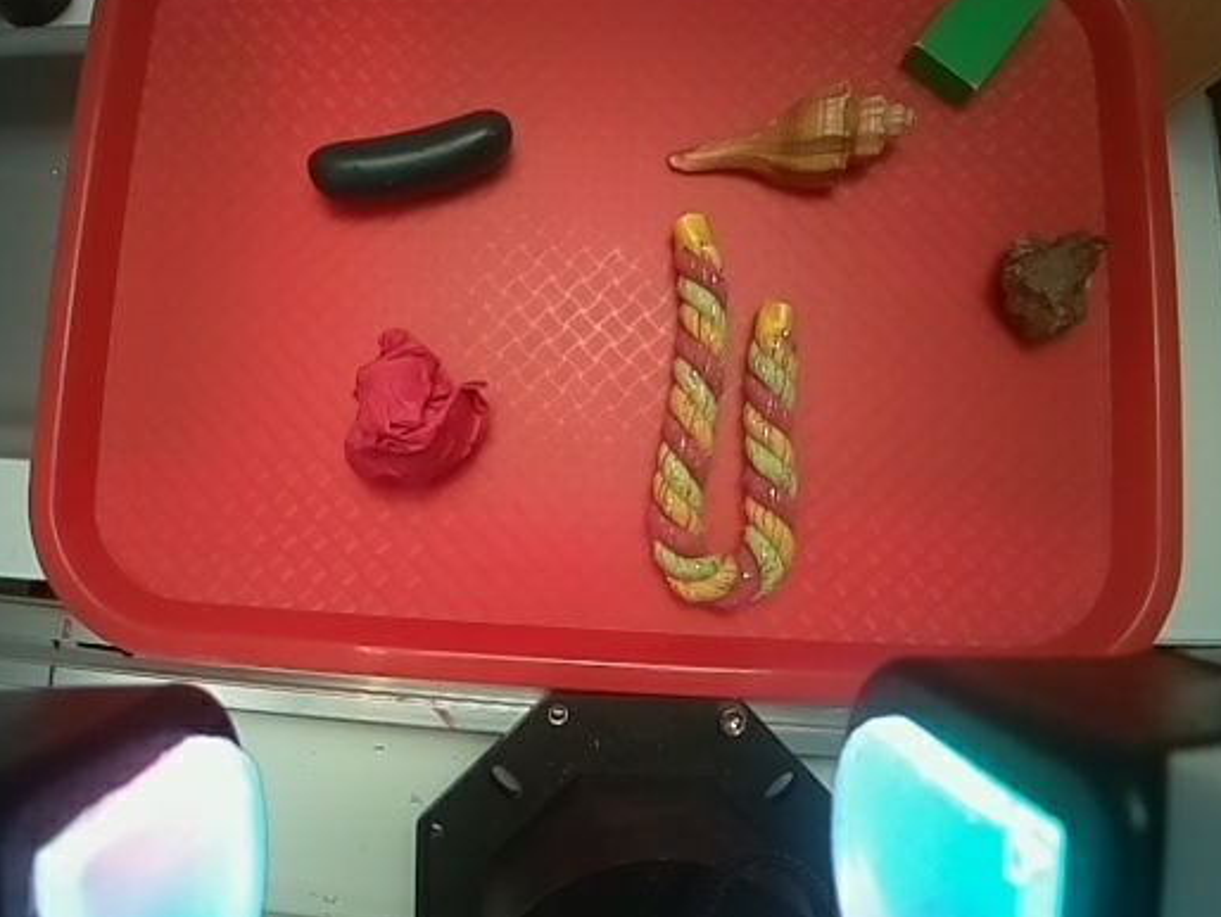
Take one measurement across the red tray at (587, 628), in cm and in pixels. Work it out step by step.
Real size ≈ 40.9 cm
Edges: (60, 249), (1175, 316)
Apparent size = √((1175 − 60)² + (316 − 249)²) = 1117 px
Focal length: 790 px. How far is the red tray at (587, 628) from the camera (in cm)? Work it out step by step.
Distance = focal length × real size / apparent size = 790 × 40.9 / 1117 = 28.9 cm
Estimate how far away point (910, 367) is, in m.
0.28
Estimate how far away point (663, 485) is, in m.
0.27
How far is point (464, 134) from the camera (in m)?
0.28
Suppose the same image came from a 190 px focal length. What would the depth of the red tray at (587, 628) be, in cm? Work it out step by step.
Distance = focal length × real size / apparent size = 190 × 40.9 / 1117 = 7.0 cm
